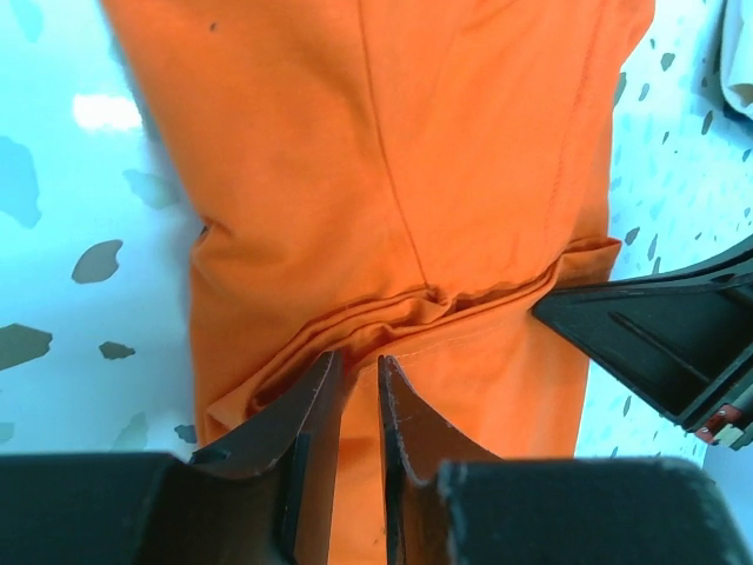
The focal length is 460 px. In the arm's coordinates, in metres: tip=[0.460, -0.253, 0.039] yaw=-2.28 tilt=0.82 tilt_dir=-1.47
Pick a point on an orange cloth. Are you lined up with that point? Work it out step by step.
Orange cloth: at (393, 161)
Spot straight below the gripper: (345, 353)
Gap right in the image ≈ 0.019 m
Gap up in the image ≈ 0.062 m
Image right, in the arm's axes = (cos(yaw), sin(yaw)) = (cos(-2.28), sin(-2.28)) = (-0.651, -0.759)
Image up, in the arm's axes = (-sin(yaw), cos(yaw)) = (0.759, -0.651)
Move = gap right × image right + gap up × image up = 0.019 × (-0.651, -0.759) + 0.062 × (0.759, -0.651) = (0.035, -0.055) m
New position = tip + move = (0.460, -0.253) + (0.035, -0.055) = (0.495, -0.308) m
Distance to move = √(0.035² + (-0.055)²) = 0.065 m
Lined up (within 0.02 m)? 0.065 ≥ 0.02, so no
